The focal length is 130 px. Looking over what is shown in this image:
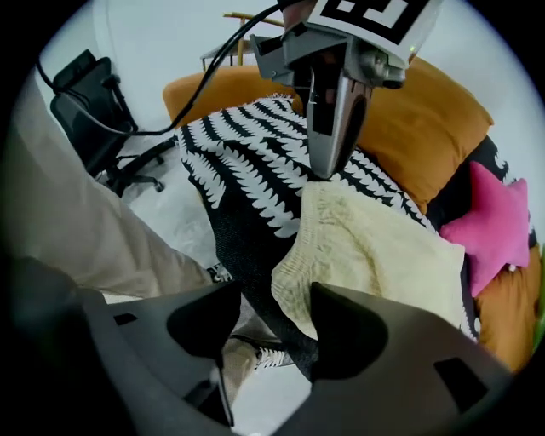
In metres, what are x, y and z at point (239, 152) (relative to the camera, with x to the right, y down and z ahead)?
(-0.065, -0.128, 0.228)

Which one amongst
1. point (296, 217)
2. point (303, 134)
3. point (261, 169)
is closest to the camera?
point (296, 217)

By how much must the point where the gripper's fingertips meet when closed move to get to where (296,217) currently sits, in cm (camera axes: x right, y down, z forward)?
(3.8, -5.5, 6.8)

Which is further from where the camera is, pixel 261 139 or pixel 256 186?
pixel 261 139

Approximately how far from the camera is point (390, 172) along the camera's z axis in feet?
0.715

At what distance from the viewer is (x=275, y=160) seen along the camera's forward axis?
0.730 ft

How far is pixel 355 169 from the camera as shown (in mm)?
232

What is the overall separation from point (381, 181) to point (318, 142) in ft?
0.704

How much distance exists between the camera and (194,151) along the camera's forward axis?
0.812 ft

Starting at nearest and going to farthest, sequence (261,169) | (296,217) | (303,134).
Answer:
(296,217)
(261,169)
(303,134)

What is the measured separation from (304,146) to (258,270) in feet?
0.815

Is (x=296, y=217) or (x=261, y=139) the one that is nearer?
(x=296, y=217)

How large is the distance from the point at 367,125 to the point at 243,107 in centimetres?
39.0

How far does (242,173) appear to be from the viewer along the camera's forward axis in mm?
210

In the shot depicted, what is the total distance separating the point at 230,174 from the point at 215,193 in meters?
0.042

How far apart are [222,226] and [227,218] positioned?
0.043 ft

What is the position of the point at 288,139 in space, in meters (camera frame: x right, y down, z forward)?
(0.031, -0.169, 0.249)

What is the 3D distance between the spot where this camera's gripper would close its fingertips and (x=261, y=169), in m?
0.174

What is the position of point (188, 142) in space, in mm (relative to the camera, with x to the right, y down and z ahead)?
(-217, -194, 267)

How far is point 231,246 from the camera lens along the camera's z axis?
16.3cm

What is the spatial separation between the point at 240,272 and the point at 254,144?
0.230 m

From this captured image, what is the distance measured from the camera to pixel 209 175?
0.704 ft

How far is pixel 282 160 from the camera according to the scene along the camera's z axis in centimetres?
22.3

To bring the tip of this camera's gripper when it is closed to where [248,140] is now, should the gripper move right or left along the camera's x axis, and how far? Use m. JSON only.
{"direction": "left", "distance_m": 0.045}

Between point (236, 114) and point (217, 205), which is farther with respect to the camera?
point (236, 114)

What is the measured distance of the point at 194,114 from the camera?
12.72 inches
